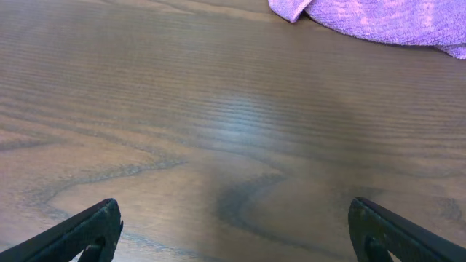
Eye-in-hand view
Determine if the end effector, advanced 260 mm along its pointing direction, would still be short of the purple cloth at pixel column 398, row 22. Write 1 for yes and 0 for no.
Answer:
0
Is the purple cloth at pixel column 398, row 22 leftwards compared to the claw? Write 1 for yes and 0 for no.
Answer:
0
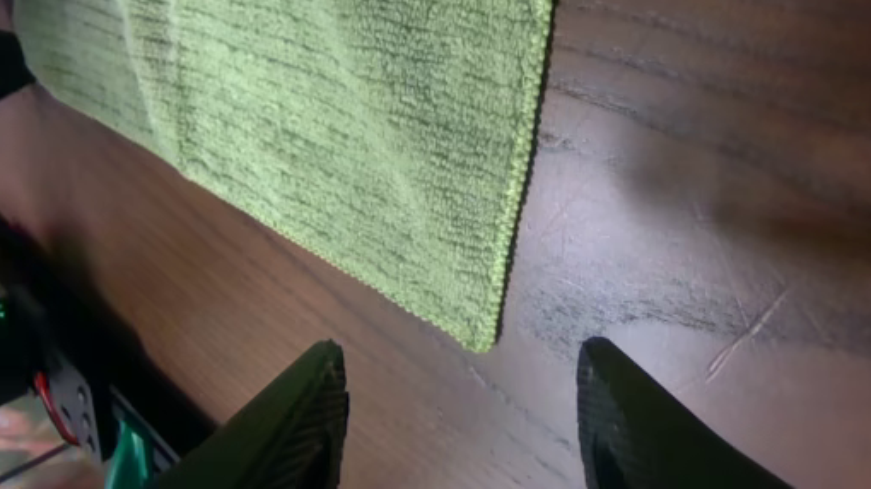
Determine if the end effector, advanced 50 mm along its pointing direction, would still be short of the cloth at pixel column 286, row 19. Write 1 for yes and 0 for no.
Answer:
1
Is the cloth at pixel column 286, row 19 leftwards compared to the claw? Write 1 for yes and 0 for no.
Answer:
1
